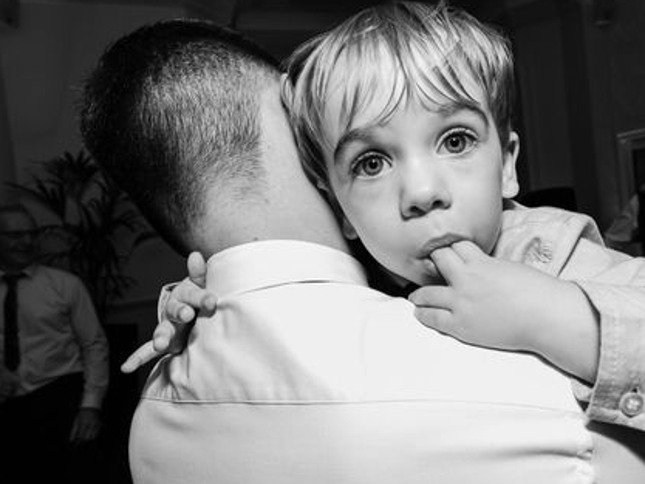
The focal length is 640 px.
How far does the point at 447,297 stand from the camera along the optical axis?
604 millimetres

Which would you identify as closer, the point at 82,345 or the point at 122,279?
the point at 82,345

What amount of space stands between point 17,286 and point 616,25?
6.28 metres

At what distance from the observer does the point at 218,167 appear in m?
0.78

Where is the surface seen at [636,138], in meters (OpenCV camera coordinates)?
(3.30, -1.09, 6.51)

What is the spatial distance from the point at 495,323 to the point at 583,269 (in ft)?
0.81

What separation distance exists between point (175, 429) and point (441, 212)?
38 centimetres

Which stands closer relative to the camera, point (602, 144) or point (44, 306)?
point (44, 306)

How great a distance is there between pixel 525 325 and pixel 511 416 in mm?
80

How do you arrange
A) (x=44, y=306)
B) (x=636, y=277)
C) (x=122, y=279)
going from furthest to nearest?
(x=122, y=279)
(x=44, y=306)
(x=636, y=277)

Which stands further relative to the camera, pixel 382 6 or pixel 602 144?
pixel 602 144

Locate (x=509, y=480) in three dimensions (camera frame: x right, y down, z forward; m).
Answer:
(0.16, 0.20, 0.52)

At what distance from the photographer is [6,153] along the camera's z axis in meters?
6.11

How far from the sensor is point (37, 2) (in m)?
6.31

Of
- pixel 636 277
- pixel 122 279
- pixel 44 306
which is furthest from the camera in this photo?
pixel 122 279

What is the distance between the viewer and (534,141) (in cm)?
763

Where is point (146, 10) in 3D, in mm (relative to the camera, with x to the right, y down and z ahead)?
(-1728, -2294, 6534)

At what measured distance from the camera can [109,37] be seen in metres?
6.41

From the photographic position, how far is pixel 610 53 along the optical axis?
6.82 m

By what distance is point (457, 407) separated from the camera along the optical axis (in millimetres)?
537

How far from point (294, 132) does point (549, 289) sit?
0.38m

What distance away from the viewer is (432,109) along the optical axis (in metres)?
0.72

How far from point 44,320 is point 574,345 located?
3269 millimetres
